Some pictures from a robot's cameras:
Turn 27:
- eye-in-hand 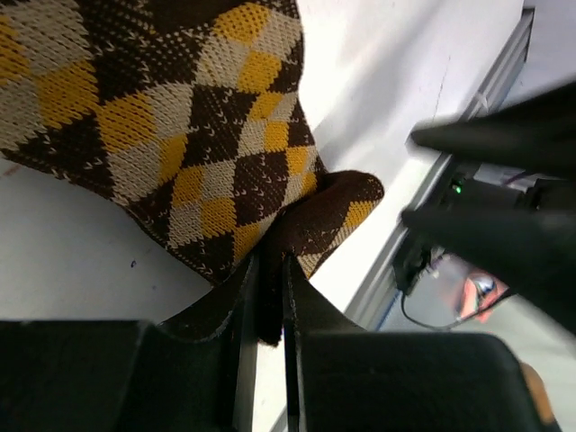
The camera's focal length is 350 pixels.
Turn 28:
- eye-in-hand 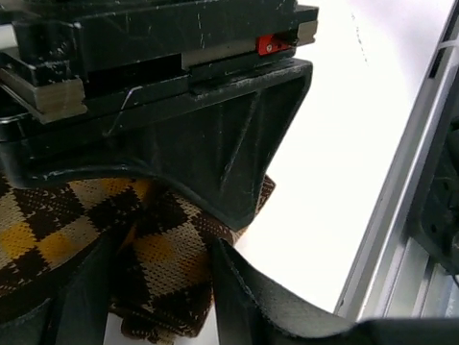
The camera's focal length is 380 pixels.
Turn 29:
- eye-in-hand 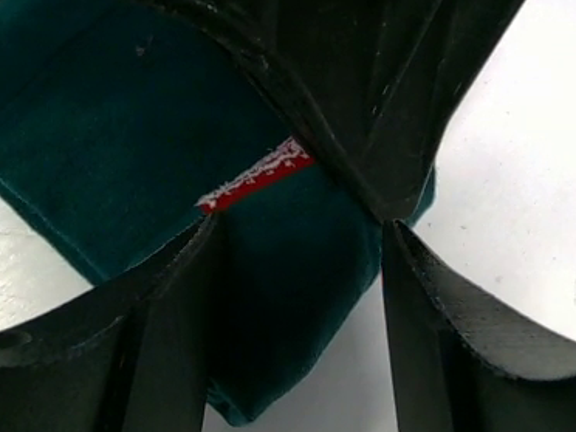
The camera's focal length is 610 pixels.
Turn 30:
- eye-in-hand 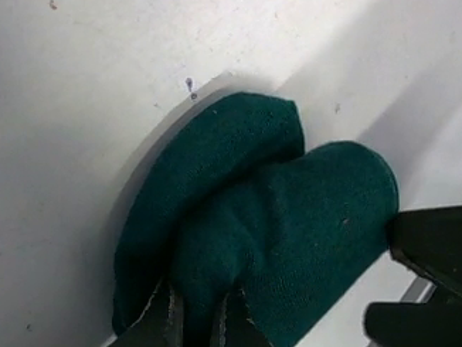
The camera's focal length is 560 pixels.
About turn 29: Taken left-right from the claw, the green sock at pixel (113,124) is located 0.051 m to the left.
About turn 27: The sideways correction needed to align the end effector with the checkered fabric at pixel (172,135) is 0.026 m to the left.
